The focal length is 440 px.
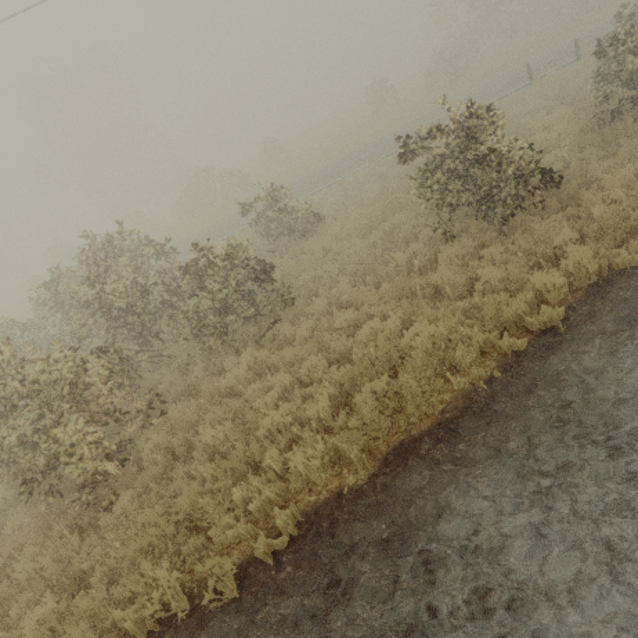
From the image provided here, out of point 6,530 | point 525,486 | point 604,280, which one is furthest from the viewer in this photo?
point 6,530

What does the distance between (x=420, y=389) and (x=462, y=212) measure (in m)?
6.86

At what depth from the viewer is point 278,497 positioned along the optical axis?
617 centimetres

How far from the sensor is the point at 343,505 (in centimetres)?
562

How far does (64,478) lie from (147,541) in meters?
3.98

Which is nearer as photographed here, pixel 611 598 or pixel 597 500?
pixel 611 598

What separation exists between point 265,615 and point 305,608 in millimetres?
490

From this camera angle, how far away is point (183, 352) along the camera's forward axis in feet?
36.9

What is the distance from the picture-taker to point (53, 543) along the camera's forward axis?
24.5 feet

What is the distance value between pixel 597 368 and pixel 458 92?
3144 cm

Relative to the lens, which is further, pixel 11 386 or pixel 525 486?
pixel 11 386

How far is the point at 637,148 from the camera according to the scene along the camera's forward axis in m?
9.23

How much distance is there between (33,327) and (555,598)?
16001mm

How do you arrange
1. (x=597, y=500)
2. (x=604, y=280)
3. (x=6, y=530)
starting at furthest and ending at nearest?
(x=6, y=530), (x=604, y=280), (x=597, y=500)

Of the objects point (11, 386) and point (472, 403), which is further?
point (11, 386)

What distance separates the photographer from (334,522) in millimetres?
5478

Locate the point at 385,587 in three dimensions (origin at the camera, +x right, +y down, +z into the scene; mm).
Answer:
(688, 2769, 4562)

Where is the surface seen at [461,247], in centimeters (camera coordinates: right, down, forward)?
(309, -156, 956)

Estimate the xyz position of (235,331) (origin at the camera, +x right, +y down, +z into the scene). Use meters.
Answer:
(-1.98, 0.30, 10.62)

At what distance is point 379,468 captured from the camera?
19.3 feet

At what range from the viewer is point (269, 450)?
22.4ft

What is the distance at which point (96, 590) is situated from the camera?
5993 mm
